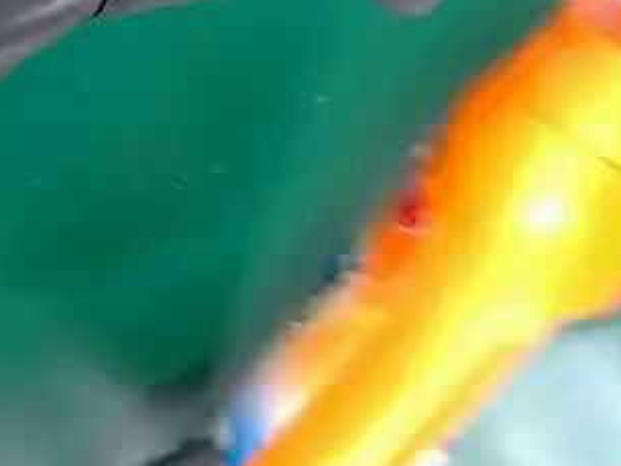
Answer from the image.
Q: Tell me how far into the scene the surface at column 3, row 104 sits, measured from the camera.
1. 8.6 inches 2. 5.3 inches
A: 1. 8.6 inches
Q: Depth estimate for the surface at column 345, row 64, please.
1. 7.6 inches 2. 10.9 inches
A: 2. 10.9 inches
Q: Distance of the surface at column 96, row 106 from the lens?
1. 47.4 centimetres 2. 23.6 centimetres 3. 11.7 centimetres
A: 2. 23.6 centimetres
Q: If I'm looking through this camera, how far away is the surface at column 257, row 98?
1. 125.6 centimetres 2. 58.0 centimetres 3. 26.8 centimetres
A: 3. 26.8 centimetres
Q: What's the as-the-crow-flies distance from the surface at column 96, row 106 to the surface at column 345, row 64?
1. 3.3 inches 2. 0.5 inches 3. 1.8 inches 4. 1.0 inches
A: 1. 3.3 inches
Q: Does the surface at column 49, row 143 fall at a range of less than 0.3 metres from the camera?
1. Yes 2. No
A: 1. Yes
